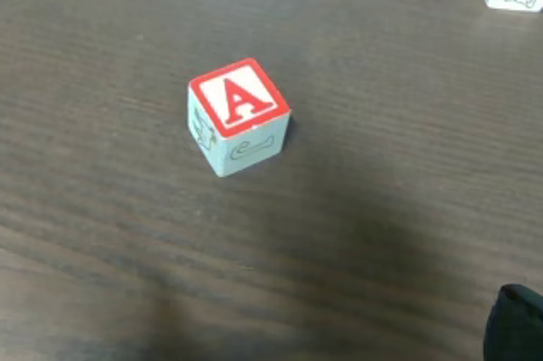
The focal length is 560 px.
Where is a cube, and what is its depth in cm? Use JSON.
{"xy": [237, 118], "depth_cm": 20.4}
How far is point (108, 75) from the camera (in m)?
0.250
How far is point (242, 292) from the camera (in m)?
0.199
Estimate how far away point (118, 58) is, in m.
0.256
